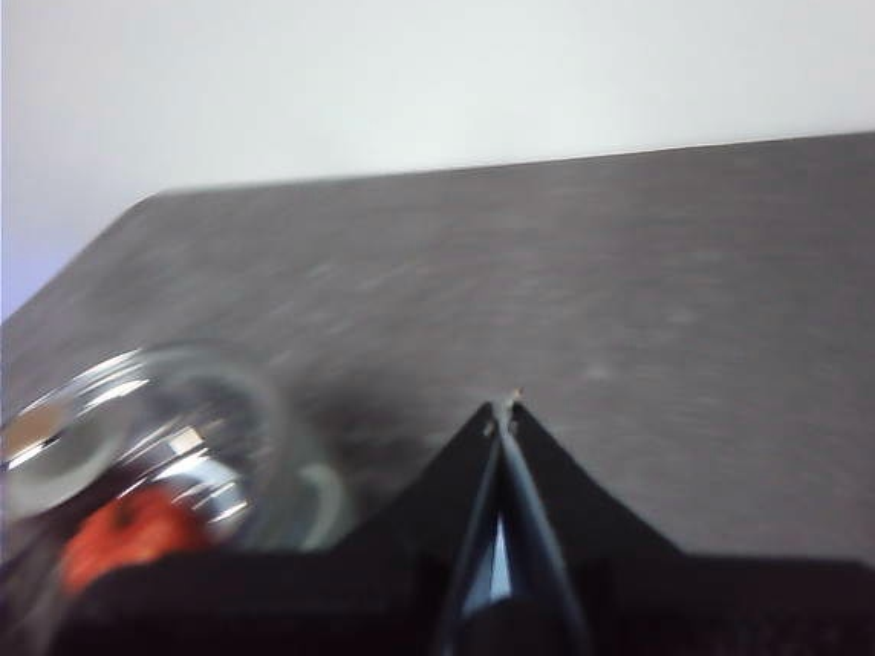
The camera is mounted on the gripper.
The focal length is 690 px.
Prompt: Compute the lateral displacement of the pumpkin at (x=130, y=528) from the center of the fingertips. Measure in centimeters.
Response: 22 cm to the left

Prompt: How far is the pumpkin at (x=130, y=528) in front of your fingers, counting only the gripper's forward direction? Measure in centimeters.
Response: 22 cm

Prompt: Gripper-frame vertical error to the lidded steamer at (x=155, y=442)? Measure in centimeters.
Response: 21 cm down

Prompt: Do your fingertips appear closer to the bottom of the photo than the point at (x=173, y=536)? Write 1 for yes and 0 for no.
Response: 0

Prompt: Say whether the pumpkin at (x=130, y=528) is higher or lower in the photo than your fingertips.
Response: lower

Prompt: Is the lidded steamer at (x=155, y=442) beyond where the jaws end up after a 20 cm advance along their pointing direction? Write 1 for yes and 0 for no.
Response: 1

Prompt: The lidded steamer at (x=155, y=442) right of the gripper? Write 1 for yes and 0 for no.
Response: 0

